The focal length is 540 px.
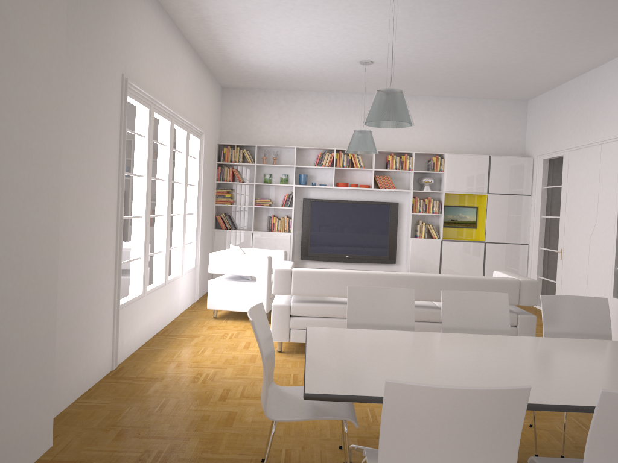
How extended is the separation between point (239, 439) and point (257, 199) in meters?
6.05

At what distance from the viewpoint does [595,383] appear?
2.47 meters

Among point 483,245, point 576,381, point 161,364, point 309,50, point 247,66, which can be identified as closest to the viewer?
point 576,381

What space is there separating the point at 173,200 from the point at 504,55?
4.55 m

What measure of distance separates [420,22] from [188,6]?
96.6 inches

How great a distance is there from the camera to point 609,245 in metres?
6.64

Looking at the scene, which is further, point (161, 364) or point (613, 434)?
point (161, 364)

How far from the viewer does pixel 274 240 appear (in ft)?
29.8

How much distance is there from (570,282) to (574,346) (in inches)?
194

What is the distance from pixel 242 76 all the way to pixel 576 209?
5350 millimetres

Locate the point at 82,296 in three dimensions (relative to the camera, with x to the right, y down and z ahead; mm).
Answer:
(-1657, 561, 3912)

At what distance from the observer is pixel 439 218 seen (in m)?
9.30

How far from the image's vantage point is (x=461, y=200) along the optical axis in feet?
30.7

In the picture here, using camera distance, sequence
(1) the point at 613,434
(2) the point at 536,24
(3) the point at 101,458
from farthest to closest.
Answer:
1. (2) the point at 536,24
2. (3) the point at 101,458
3. (1) the point at 613,434

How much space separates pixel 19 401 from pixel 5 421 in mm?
139

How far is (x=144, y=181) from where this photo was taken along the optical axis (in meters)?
5.33

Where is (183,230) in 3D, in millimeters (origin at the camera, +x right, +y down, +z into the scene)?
(-1634, 134, 6982)

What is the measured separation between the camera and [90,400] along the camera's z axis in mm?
3891

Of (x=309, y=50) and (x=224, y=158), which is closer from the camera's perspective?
(x=309, y=50)

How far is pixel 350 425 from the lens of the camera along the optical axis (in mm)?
3634

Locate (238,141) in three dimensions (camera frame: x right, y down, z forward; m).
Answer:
(-1.25, -1.39, 9.43)

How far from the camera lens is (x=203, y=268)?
8.35m

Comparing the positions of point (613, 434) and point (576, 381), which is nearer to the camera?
point (613, 434)
